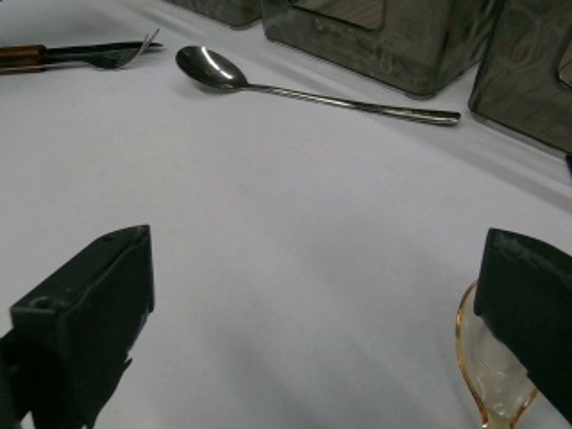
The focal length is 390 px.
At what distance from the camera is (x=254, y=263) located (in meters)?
0.17

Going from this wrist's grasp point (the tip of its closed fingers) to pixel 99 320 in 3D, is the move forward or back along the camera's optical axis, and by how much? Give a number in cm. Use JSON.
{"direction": "back", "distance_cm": 4.9}

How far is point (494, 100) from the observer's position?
197 mm

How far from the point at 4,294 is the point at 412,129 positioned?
0.706 ft

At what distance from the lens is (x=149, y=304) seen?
0.08 meters

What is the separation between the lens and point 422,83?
22.2 centimetres

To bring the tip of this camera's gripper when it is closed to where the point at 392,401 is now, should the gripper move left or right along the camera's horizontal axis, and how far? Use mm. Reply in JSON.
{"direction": "right", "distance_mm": 28}

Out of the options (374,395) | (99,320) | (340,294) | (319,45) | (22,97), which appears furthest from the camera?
(22,97)

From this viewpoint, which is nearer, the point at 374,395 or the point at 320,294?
the point at 374,395

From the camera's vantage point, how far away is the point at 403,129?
0.21m

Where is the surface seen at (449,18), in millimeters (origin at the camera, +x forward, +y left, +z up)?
(197, -82, 99)

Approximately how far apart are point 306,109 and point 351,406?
16.6 centimetres

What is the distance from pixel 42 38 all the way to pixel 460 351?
426 mm

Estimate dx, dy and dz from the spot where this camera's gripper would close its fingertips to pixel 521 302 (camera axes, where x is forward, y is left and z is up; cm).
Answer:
(-3.2, -4.2, -1.2)

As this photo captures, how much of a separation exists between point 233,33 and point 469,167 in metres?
0.22

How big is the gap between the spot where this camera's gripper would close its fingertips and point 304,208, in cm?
7.2

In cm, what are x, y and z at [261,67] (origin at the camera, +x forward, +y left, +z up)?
(27.5, 1.7, 10.5)

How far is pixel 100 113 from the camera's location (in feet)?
0.85

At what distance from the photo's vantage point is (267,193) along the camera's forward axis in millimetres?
192

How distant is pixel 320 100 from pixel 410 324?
5.82 inches

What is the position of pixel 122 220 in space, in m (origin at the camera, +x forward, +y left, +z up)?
(0.192, 0.082, -0.003)

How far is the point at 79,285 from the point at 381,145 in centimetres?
17.4

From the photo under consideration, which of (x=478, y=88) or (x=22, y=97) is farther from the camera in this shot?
(x=22, y=97)

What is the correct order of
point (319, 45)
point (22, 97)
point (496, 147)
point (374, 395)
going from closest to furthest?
point (374, 395), point (496, 147), point (319, 45), point (22, 97)

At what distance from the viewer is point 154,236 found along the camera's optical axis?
0.598ft

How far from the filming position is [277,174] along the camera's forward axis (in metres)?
0.20
